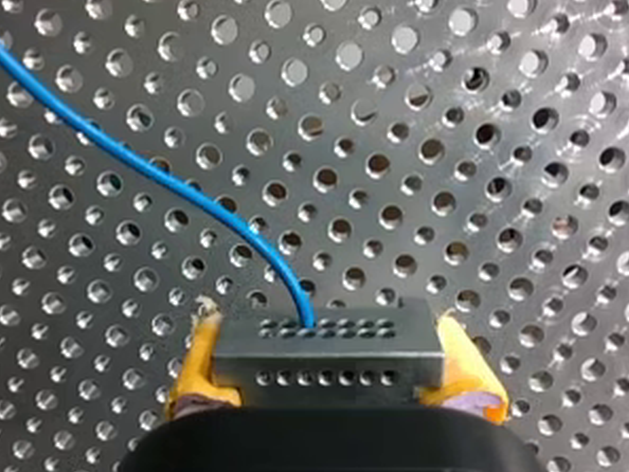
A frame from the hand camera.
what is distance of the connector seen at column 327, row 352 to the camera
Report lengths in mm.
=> 108 millimetres
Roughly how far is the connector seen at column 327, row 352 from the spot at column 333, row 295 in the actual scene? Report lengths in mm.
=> 142 millimetres
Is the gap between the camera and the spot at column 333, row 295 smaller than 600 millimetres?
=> yes
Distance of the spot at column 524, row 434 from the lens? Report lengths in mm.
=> 260 millimetres
